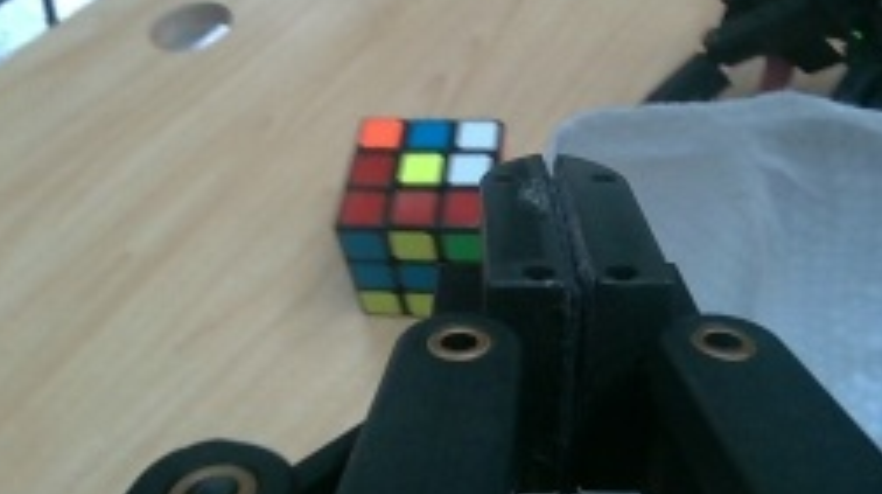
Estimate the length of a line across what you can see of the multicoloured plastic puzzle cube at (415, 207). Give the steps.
Real span ≈ 7.6 cm
Endpoints: (396, 314), (431, 121)
Span in the image = √((431 − 396)² + (314 − 121)²) = 196 px
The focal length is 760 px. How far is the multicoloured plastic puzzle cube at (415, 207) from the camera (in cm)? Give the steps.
Depth = focal length × real span ÷ span in the image = 760 × 7.6 ÷ 196 = 29.5 cm
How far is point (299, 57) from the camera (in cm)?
42.6
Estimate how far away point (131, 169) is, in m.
0.377
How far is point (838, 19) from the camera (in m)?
0.281
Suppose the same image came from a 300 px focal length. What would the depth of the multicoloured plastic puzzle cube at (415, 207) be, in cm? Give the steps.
Depth = focal length × real span ÷ span in the image = 300 × 7.6 ÷ 196 = 11.6 cm
